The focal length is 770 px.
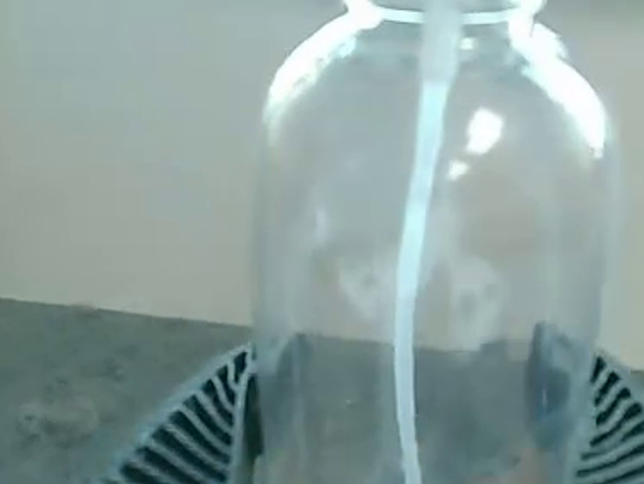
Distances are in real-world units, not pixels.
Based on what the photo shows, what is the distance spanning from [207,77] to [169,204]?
8.4 centimetres

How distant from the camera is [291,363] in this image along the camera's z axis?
137 mm

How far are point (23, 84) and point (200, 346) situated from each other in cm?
18.7

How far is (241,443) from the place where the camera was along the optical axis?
13.3 centimetres

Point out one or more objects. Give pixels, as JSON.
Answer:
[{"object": "held bottle", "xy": [424, 236]}]

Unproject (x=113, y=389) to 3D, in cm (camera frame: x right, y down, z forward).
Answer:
(-11.1, 7.9, 43.3)

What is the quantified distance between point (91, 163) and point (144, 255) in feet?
0.213

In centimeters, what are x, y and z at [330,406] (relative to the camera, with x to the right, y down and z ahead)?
(0.2, 2.9, 13.7)

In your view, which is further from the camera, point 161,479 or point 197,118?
point 197,118

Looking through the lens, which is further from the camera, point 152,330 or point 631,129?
point 152,330

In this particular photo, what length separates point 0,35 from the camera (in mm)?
463

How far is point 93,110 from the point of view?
1.532 feet

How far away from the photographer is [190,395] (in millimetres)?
134

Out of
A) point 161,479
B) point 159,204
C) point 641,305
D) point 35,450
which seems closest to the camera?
point 161,479

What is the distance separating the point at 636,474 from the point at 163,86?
38.0cm

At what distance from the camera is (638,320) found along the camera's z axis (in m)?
0.434

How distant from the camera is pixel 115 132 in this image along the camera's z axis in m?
0.469

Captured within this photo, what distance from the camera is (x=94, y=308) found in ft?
1.701
